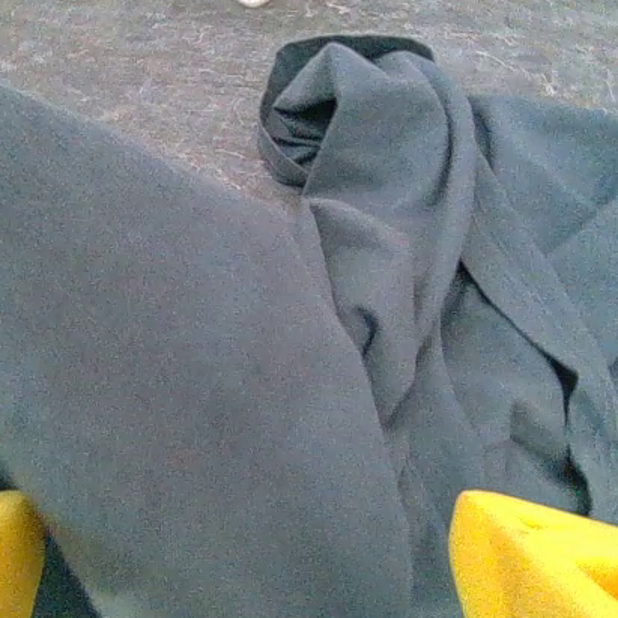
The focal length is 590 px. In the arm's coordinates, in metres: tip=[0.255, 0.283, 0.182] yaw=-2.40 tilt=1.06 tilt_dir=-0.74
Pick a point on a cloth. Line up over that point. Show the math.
Cloth: at (244, 405)
Going straight down, the gripper lands at: (263, 544)
Error right in the image ≈ -0.002 m
Error up in the image ≈ 0.024 m
Image right, in the arm's axes = (cos(yaw), sin(yaw)) = (cos(-2.40), sin(-2.40)) = (-0.737, -0.675)
Image up, in the arm's axes = (-sin(yaw), cos(yaw)) = (0.675, -0.737)
Move = error right × image right + error up × image up = -0.002 × (-0.737, -0.675) + 0.024 × (0.675, -0.737) = (0.018, -0.016) m
New position = tip + move = (0.255, 0.283) + (0.018, -0.016) = (0.273, 0.267) m
Length of the move = √(0.018² + (-0.016)²) = 0.024 m
Lined up before moving (within 0.02 m)? 0.024 ≥ 0.02, so no
